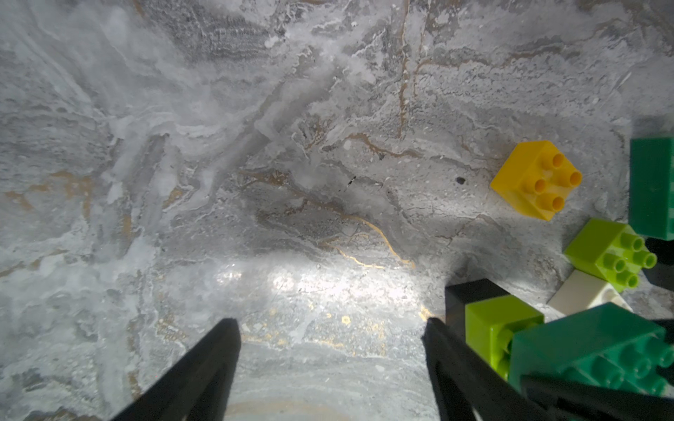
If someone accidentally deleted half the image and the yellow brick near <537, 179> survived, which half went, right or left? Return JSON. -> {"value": "left"}
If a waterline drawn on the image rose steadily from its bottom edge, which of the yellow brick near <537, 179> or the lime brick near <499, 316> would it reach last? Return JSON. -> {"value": "the yellow brick"}
